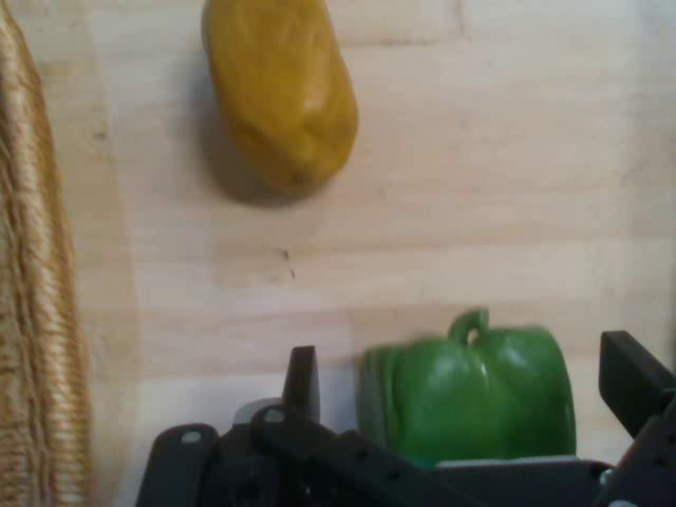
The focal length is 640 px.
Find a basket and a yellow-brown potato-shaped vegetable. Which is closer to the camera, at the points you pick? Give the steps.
Basket: at (34, 224), depth ≈ 20.3 cm
Yellow-brown potato-shaped vegetable: at (280, 76), depth ≈ 23.0 cm
Comparison: 20.3 < 23.0
Closer: basket
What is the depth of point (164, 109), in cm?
28.7
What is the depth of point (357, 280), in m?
0.270
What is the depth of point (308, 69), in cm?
23.2
